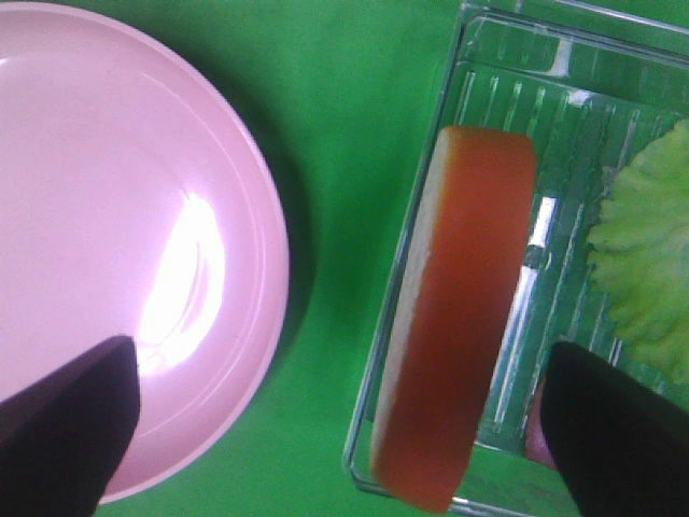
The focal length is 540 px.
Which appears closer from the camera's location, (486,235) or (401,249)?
(486,235)

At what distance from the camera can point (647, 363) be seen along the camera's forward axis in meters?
0.22

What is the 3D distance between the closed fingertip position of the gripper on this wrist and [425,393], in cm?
1.8

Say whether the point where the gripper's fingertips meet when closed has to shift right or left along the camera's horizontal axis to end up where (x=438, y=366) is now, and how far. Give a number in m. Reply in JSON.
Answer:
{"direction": "right", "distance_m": 0.020}

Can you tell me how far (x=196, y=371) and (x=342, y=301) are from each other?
73 mm

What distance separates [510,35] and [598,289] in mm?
121

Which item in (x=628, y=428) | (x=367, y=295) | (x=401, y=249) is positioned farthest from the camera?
(x=367, y=295)

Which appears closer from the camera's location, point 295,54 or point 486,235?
point 486,235

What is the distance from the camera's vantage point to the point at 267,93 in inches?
9.55

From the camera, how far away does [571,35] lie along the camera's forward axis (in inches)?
8.05

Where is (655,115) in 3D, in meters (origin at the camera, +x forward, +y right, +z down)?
(0.245, 0.139, -0.056)

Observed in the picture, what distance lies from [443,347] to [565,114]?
170 mm

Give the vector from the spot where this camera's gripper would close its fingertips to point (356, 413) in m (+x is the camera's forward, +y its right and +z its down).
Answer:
(0.093, 0.005, 0.037)

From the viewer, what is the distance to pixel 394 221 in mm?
248

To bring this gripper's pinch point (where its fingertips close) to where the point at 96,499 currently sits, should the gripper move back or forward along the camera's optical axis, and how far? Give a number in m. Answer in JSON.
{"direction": "back", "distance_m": 0.019}

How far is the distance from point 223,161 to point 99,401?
0.465ft

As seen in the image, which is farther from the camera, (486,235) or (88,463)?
(486,235)

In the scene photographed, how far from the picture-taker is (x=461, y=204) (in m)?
0.12

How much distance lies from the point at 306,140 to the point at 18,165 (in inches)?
5.01

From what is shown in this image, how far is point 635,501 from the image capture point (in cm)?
8.9

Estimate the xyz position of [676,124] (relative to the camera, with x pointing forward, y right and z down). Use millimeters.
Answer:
(235, 143, -50)

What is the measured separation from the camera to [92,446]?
9.8 centimetres

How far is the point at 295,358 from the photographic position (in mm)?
251

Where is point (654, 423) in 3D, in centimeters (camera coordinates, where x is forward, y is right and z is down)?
(8.6, 4.9, 2.9)

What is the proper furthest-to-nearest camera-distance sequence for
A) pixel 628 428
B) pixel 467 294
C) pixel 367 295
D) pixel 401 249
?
pixel 367 295 > pixel 401 249 > pixel 467 294 > pixel 628 428

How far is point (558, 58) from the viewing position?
9.04 inches

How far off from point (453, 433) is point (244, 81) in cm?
18.1
